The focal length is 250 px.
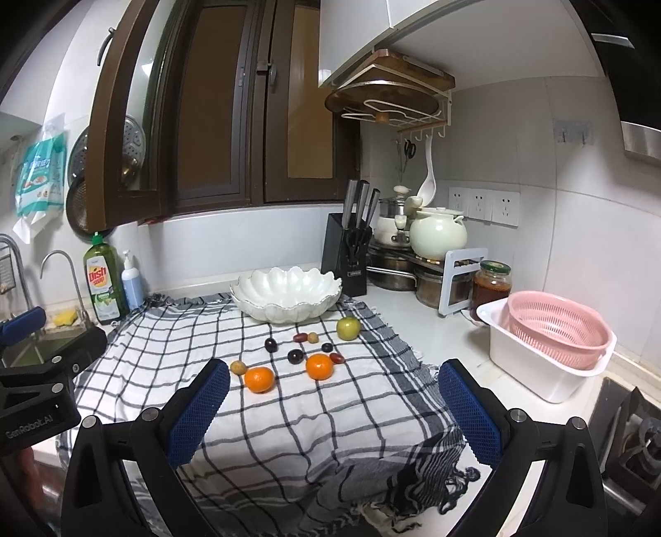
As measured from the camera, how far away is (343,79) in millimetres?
554

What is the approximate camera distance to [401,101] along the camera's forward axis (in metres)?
0.52

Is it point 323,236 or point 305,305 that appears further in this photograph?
point 323,236

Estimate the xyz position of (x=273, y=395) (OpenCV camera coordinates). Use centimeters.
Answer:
(-9.3, 16.9, 35.4)

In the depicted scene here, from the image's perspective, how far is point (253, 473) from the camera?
239mm

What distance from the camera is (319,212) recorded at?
809 mm

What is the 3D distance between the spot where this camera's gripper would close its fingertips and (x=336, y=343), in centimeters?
38.0

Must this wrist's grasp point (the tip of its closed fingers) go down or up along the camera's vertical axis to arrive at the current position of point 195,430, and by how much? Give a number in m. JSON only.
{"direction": "down", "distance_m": 0.019}

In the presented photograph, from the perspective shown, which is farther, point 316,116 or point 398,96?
point 316,116

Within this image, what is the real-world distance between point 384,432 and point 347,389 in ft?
0.33

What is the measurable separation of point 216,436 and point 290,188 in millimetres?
751

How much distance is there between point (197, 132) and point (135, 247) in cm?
44.3

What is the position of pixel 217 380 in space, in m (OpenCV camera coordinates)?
(-0.051, 0.042, 0.097)

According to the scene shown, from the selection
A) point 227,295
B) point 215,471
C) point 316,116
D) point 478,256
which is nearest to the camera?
point 215,471

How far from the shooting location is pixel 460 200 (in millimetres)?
686

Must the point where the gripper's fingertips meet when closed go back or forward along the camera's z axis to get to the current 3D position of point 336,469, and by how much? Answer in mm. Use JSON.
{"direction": "forward", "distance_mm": 117}

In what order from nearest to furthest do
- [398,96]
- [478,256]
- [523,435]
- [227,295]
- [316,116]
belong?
1. [523,435]
2. [398,96]
3. [478,256]
4. [227,295]
5. [316,116]

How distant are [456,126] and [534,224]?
0.39 meters

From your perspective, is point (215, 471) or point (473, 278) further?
point (473, 278)

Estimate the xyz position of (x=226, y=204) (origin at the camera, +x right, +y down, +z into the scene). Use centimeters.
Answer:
(-36.7, -27.1, 78.1)

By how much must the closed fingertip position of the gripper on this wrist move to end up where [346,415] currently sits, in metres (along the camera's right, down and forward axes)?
(0.016, 0.145, 0.189)

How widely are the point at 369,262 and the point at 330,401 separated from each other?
53.1cm

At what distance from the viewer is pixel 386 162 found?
32.77 inches

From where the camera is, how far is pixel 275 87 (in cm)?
65.4

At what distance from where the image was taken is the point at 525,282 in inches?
20.84

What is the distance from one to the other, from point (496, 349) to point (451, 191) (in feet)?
1.72

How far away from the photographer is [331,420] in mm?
309
